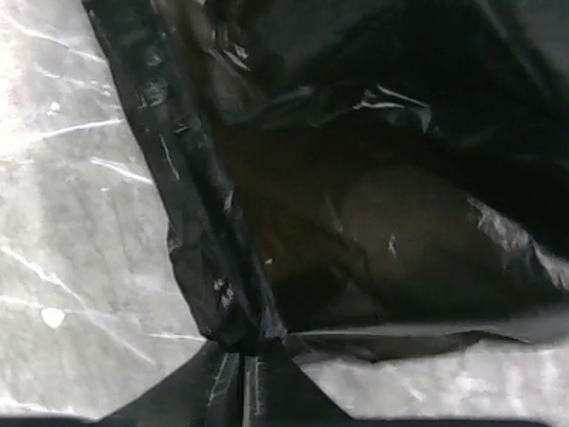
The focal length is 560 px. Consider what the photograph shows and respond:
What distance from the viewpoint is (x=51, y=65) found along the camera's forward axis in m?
0.275

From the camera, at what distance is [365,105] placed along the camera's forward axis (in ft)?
0.906

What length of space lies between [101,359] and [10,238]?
75mm

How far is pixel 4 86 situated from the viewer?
0.886 feet

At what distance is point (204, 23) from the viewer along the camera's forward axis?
27.9 cm

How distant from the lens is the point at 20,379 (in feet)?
0.881

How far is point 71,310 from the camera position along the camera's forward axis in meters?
0.275

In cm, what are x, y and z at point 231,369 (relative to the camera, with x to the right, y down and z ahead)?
(-1.0, 2.9, 10.1)

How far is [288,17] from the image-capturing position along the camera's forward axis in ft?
0.885

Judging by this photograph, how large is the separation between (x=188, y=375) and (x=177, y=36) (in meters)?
0.217

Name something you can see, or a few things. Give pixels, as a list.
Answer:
- film (399, 174)

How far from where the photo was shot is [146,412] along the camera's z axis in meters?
0.080

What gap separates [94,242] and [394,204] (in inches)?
5.93

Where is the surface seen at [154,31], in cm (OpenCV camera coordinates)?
(-6.3, -8.8, 27.6)

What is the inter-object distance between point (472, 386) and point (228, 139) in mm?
202
